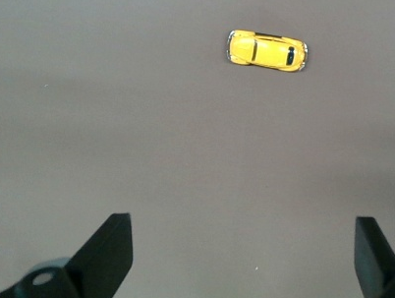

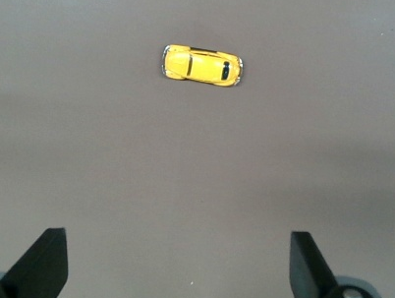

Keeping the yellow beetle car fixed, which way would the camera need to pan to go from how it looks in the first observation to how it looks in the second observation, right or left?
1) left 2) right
2)
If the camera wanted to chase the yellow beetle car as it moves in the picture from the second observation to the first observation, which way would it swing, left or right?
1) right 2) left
1)
